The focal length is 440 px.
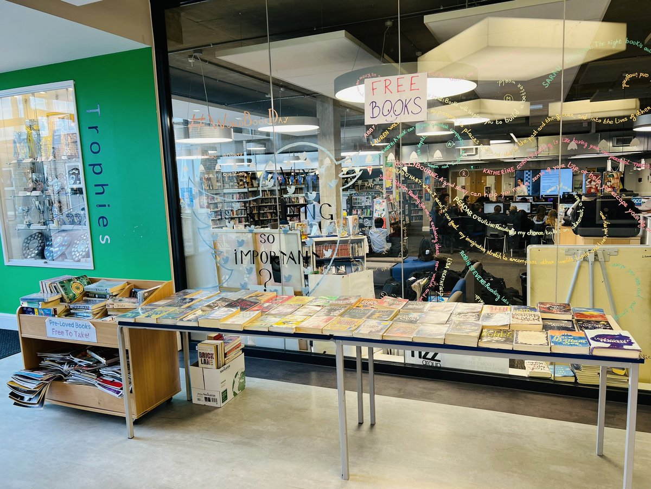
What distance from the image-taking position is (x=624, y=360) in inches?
81.7

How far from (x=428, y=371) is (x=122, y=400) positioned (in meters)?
2.51

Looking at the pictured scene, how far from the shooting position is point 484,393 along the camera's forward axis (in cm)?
362

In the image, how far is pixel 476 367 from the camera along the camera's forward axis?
3.80 meters

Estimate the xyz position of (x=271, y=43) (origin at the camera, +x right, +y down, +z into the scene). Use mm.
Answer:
(-488, -1814, 3979)

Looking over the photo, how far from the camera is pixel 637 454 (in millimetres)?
2750

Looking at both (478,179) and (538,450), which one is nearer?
(538,450)

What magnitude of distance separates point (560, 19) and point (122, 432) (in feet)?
14.3

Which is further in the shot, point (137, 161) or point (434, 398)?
point (137, 161)

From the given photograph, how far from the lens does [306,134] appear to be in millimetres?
3957

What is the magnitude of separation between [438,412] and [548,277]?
137 cm

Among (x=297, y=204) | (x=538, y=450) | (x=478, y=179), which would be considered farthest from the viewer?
(x=297, y=204)

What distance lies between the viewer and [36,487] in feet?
8.74

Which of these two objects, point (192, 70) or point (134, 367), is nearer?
point (134, 367)

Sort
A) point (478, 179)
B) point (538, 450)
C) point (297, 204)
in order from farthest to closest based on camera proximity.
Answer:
1. point (297, 204)
2. point (478, 179)
3. point (538, 450)

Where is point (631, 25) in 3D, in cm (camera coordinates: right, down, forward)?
(206, -148, 297)

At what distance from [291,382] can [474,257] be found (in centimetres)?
193

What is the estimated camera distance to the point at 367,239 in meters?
3.92

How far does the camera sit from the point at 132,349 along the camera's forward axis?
10.5 feet

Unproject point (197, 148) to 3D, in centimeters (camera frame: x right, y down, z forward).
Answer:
(-130, -97, 447)

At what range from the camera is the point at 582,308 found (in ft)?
8.97

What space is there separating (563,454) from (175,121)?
171 inches

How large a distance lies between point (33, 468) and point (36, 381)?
754 millimetres
